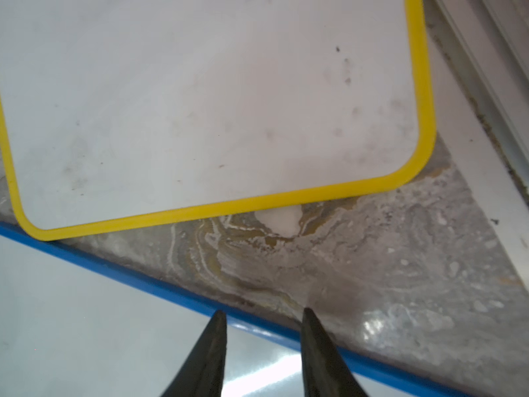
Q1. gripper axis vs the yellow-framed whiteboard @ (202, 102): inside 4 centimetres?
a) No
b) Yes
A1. a

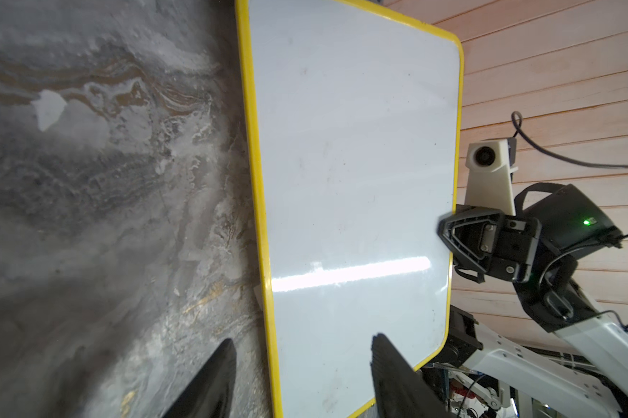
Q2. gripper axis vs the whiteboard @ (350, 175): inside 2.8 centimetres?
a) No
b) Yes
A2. a

